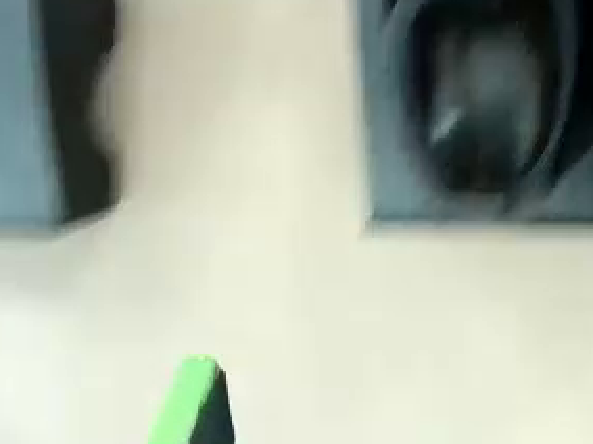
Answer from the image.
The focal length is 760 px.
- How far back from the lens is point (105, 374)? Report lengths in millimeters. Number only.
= 512
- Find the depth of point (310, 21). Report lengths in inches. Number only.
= 18.0
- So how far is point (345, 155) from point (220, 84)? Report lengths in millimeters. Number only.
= 98
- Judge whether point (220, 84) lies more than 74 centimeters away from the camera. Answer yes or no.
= no
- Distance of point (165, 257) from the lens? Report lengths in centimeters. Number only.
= 49.3
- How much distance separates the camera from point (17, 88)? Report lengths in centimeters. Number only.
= 44.2
